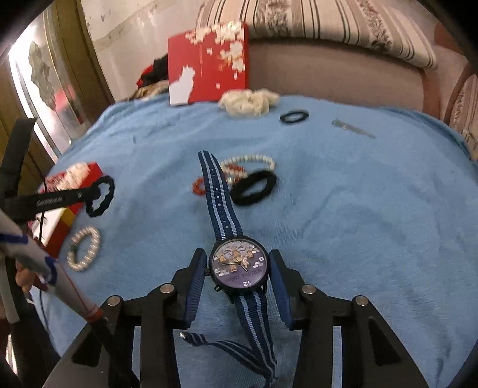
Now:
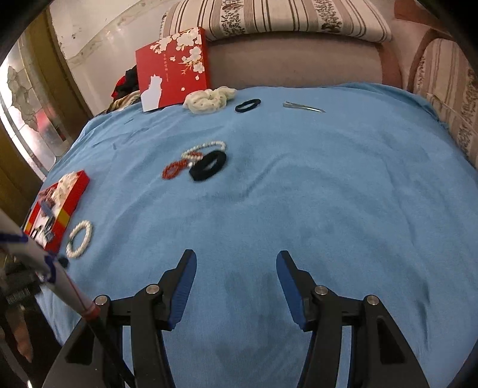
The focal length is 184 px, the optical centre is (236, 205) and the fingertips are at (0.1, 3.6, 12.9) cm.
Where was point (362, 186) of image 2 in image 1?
[414, 236]
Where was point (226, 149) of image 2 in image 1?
[275, 170]
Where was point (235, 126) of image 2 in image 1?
[283, 140]
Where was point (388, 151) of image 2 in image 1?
[435, 195]
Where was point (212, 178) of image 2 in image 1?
[258, 205]
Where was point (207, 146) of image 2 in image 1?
[251, 161]
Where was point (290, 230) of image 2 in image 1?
[347, 284]
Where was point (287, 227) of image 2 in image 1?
[344, 281]
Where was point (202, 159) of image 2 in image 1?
[246, 178]
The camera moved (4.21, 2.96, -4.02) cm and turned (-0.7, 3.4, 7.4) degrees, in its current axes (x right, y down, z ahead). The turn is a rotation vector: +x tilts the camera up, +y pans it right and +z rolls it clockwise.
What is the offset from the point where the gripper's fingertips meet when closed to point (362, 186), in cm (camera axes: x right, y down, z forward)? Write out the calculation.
Same point in image 1: (414, 236)
Lens distortion: too large to triangulate
Depth by eye: about 17.5 cm
Right of the camera: about 14.6 cm
Down from the camera: about -2.2 cm
Offset = (right, down, depth) - fingertips = (14.6, -2.2, 17.5) - (0.1, 3.6, 12.9) = (14.5, -5.8, 4.6) cm
Would the fingertips close on that exact spot? no
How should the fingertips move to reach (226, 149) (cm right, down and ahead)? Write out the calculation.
Same point in image 1: (275, 170)
Lens distortion: small
With the camera's turn undone = (275, 170) rotated by (0.7, -3.4, -7.4) degrees = (259, 164)
Shift in x = 259 - 226 = 33 px
Pixels from centre = 259 - 236 = 23 px
Depth = (focal length * move right - pixels from centre * move ahead) / shift = (184 * 4.21 - 23 * (-4.02)) / 33 = (774.64 - (-92.46)) / 33 = 867.1 / 33 = 26.3 cm
Right of the camera: about -1.5 cm
Down from the camera: about -8.3 cm
Offset = (right, down, depth) - fingertips = (-1.5, -8.3, 26.3) - (0.1, 3.6, 12.9) = (-1.6, -11.9, 13.4) cm
Would the fingertips close on that exact spot? no
